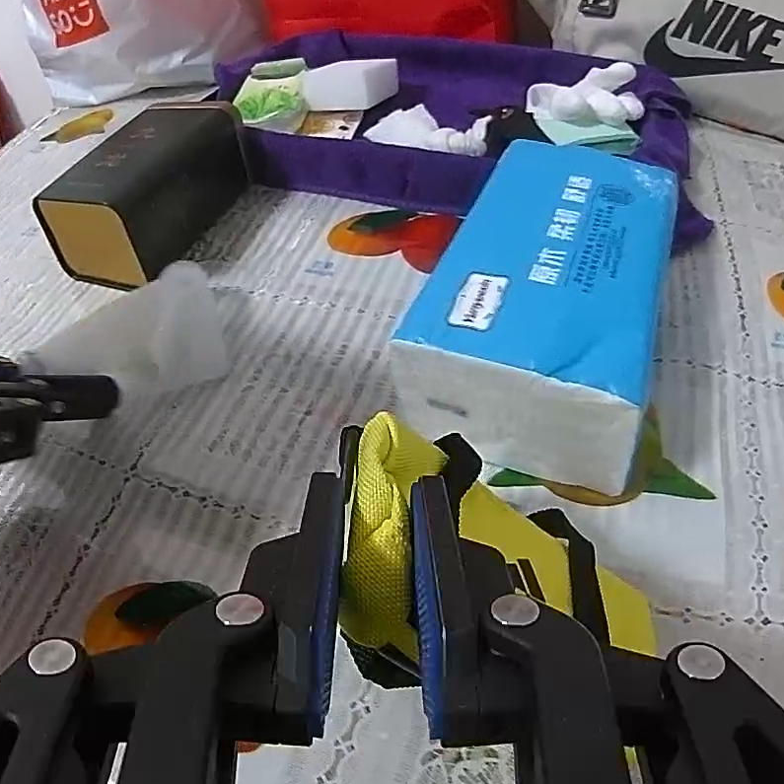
### Tapping the blue tissue pack on its right edge sends it which way, toward the centre or away from the centre of the image?
Toward the centre.

### If this picture were projected onto a screen, which side would the blue tissue pack be on for the audience in front: right or left?
Right.

